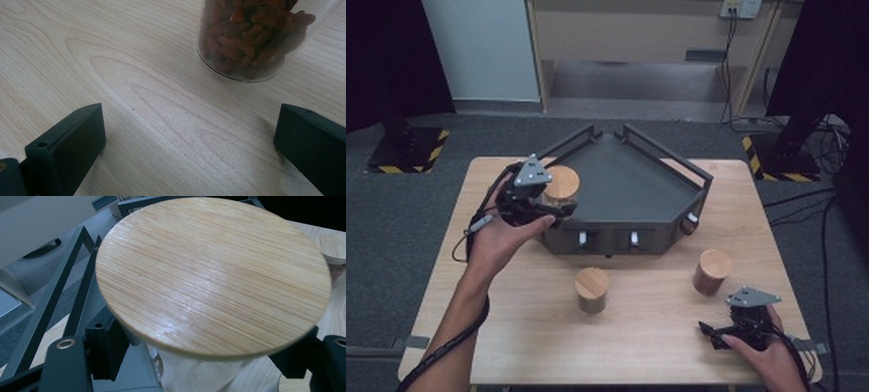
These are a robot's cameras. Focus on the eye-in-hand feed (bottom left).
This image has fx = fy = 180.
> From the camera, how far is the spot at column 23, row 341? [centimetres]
Approximately 16.8 cm.
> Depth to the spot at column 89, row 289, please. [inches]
Somewhere near 11.0 in.
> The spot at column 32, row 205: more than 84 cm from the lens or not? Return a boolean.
True
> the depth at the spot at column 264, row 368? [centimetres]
26.0 cm.
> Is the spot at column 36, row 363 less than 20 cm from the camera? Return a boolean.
False
